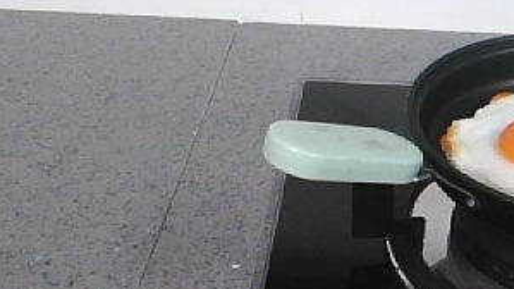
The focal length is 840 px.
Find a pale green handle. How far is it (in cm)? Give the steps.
Position in the image: (313, 150)
Endpoints: (263, 147), (421, 159)
Apparent size = √((421 - 263)² + (159 - 147)²) = 158 px
True size ≈ 6.1 cm
Depth = focal length × true size / apparent size = 840 × 6.1 / 158 = 32.4 cm
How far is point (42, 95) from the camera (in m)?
0.559
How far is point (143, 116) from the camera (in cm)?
54.1
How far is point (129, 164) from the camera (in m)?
0.496
